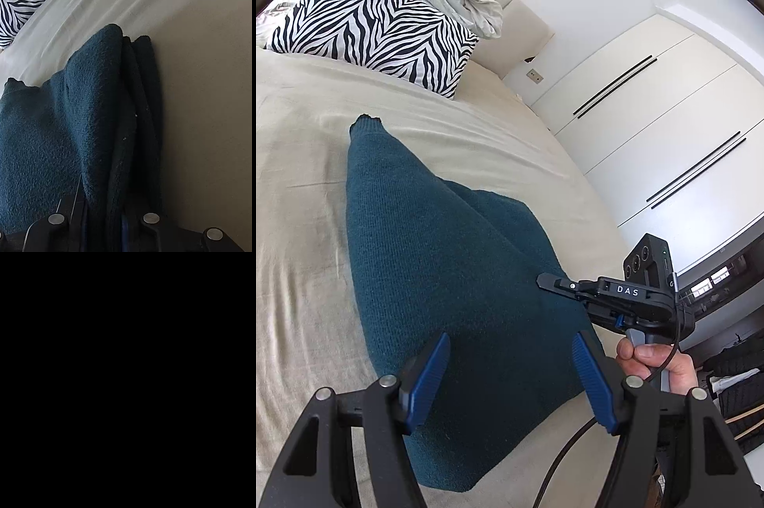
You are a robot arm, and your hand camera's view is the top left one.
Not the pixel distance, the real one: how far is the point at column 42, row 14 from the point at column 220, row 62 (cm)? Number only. 48.6
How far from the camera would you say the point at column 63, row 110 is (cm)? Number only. 16.7
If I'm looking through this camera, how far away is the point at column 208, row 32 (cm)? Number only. 13.5
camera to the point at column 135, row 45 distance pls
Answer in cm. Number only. 16.5
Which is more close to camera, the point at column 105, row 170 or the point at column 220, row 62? point at column 105, row 170
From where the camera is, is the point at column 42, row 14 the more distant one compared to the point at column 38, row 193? Yep.
